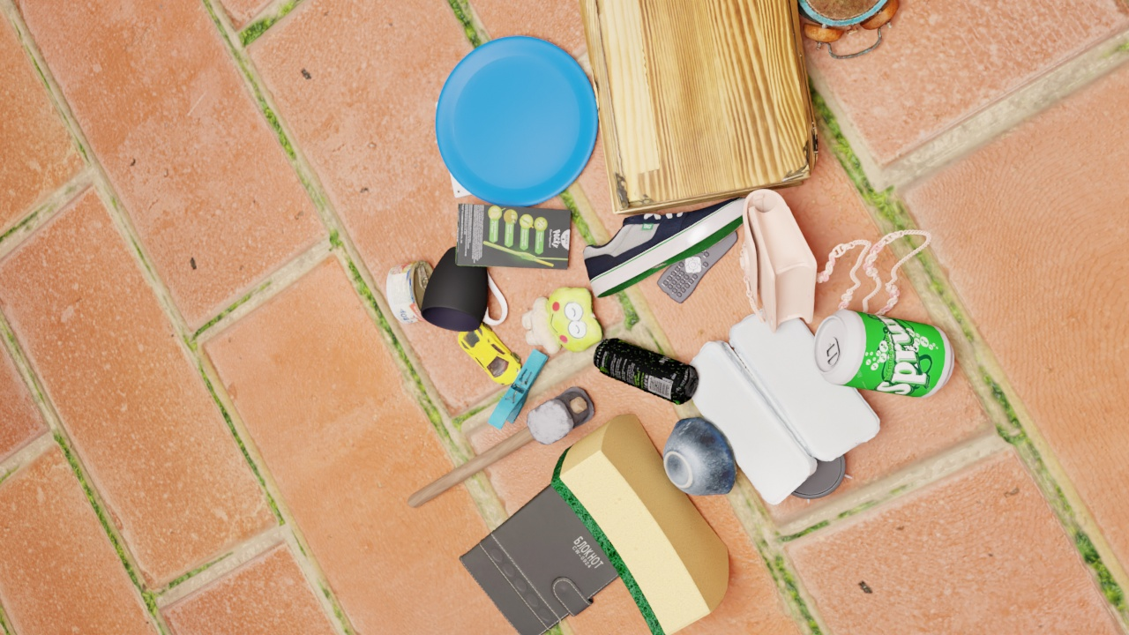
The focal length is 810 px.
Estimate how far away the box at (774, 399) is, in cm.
99.0
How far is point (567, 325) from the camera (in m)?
1.07
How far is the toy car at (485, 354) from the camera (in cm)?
114.0
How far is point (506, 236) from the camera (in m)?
1.06
